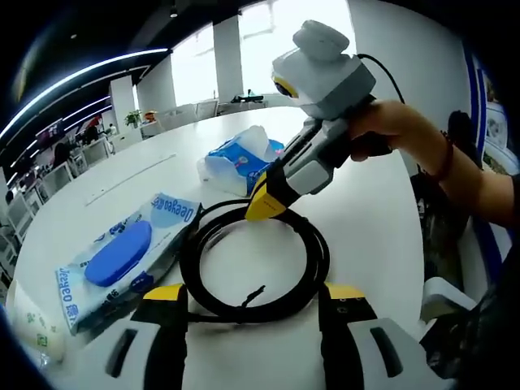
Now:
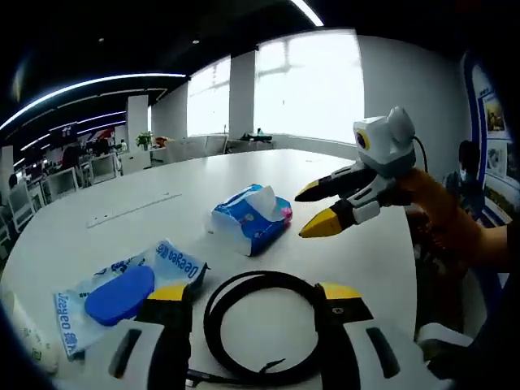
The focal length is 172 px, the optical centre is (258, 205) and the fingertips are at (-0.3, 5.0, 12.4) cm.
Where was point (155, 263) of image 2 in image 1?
[151, 216]
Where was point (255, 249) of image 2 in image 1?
[250, 188]
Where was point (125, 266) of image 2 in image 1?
[123, 227]
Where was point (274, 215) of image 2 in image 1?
[267, 155]
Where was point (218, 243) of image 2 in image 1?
[213, 187]
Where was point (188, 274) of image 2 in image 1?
[184, 218]
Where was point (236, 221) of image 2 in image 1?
[229, 162]
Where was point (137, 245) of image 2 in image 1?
[134, 206]
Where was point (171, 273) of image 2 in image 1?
[168, 221]
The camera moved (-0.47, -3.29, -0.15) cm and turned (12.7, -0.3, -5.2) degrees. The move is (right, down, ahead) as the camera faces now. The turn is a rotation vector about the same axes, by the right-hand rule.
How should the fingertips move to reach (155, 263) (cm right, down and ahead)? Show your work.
Same point in image 1: (151, 216)
Lens distortion: too large to triangulate
Depth: about 18.9 cm
Right of the camera: about -13.7 cm
Down from the camera: about 7.7 cm
From the fingertips = (right, down, depth) - fingertips = (-13.7, 7.7, 18.9) - (-0.3, 5.0, 12.4) = (-13.4, 2.7, 6.5) cm
Would closing now pinch that exact spot? no
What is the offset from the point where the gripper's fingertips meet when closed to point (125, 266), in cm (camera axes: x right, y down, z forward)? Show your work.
Same point in image 1: (123, 227)
Lens distortion: too large to triangulate
Depth: about 17.4 cm
Right of the camera: about -18.5 cm
Down from the camera: about 8.5 cm
From the fingertips = (right, down, depth) - fingertips = (-18.5, 8.5, 17.4) - (-0.3, 5.0, 12.4) = (-18.2, 3.5, 5.0) cm
Would closing now pinch that exact spot? no
